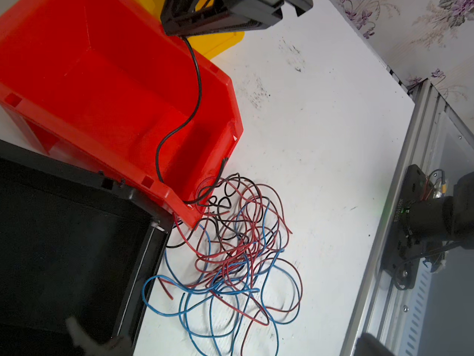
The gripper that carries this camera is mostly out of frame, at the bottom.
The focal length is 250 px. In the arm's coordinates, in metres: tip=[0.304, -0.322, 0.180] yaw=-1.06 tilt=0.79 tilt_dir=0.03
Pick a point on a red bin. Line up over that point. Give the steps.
Red bin: at (77, 61)
Going straight down, the gripper lands at: (169, 295)
Gap right in the picture ≈ -0.099 m
Gap up in the picture ≈ 0.206 m
Picture right, in the arm's axes = (cos(yaw), sin(yaw)) = (cos(-1.06), sin(-1.06)) = (0.489, -0.872)
Picture up, in the arm's axes = (-sin(yaw), cos(yaw)) = (0.872, 0.489)
Move = gap right × picture right + gap up × picture up = -0.099 × (0.489, -0.872) + 0.206 × (0.872, 0.489) = (0.131, 0.187) m
Target = tip + move = (0.304, -0.322) + (0.131, 0.187) = (0.435, -0.135) m
Distance to move = √(0.131² + 0.187²) = 0.228 m
Lined up before the move (within 0.02 m)? 0.228 ≥ 0.02, so no
